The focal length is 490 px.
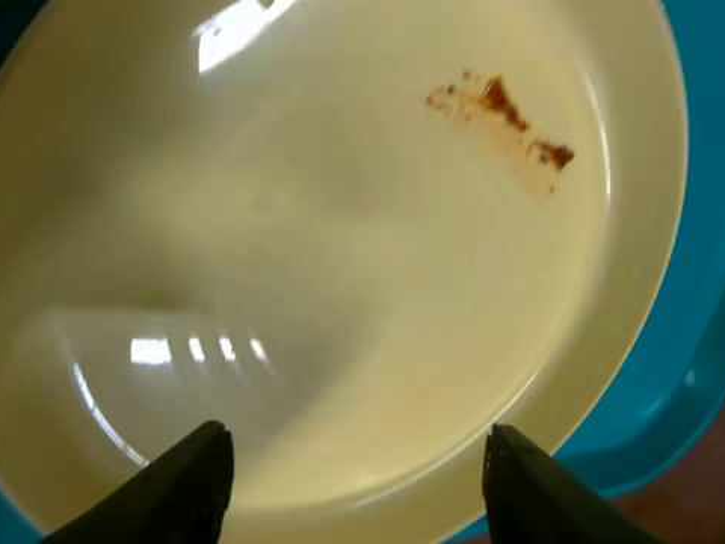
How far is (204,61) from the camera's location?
9.7cm

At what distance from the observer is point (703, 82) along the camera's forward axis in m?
0.165

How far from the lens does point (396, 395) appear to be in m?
0.150

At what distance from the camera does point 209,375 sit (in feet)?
0.399

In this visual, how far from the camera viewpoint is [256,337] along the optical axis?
123 millimetres

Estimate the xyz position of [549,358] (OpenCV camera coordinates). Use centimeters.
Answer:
(6.8, 3.2, 17.9)

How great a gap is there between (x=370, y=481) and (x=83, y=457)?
0.084 m

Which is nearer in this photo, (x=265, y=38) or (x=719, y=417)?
(x=265, y=38)

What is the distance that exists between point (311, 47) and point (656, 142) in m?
0.118

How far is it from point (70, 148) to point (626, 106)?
5.84 inches

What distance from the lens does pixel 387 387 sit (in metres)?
0.147

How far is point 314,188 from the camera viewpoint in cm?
11.6

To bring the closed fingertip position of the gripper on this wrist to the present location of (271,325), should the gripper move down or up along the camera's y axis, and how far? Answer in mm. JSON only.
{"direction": "up", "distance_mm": 21}

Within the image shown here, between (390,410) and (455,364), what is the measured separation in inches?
1.00

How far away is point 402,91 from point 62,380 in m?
0.101

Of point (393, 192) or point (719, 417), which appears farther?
point (719, 417)

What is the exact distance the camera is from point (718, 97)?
0.560 ft

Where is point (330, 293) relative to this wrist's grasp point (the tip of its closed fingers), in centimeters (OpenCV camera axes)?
(-0.7, -2.8, 3.2)

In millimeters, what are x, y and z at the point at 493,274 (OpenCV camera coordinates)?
(40, 1, 150)

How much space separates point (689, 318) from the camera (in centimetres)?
21.9

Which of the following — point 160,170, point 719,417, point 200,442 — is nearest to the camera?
point 200,442

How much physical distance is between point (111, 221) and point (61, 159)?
0.58 inches

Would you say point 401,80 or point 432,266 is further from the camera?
point 432,266

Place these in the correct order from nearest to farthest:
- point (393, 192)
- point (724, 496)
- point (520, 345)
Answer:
point (393, 192)
point (520, 345)
point (724, 496)

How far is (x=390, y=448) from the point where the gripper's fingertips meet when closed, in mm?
65

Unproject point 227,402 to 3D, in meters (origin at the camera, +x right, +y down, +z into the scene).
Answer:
(-0.035, 0.034, 0.126)

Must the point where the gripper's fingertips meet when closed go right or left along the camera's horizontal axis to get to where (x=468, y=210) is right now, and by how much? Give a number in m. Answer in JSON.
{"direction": "right", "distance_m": 0.031}
